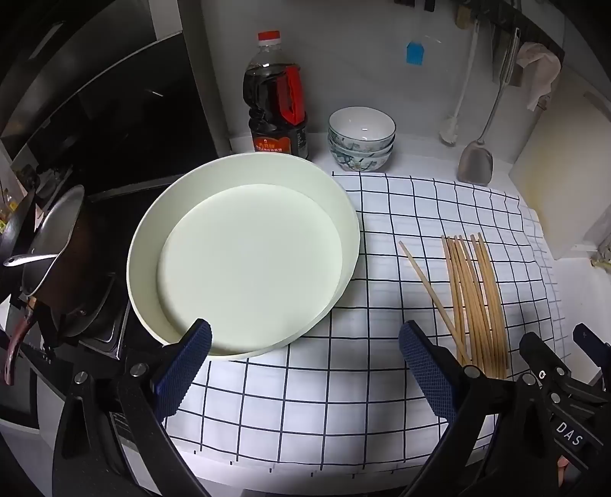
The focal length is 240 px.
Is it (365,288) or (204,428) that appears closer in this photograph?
(204,428)

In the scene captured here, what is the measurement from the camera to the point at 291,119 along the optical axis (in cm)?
32.1

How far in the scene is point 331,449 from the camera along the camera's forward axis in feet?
0.622

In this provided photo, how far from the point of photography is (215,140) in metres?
0.373

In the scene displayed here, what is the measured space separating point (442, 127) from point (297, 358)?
1.666 feet

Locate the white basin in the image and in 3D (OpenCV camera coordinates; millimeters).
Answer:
(244, 252), at (-79, -4, 302)

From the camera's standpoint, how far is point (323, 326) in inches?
10.65

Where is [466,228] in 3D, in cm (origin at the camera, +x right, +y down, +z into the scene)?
(28.2, -4.7, 34.1)

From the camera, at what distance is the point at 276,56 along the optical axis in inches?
9.66

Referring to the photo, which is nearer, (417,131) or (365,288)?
(365,288)

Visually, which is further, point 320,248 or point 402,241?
point 402,241

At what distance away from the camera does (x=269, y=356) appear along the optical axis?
252mm

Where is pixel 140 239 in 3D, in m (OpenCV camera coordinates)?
(-0.225, -0.022, 0.263)

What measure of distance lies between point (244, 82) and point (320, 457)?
1.637 ft

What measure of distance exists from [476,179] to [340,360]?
42.5 centimetres

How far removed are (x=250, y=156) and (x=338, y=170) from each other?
0.555ft

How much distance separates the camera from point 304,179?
328 mm

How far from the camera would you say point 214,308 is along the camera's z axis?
26.2cm
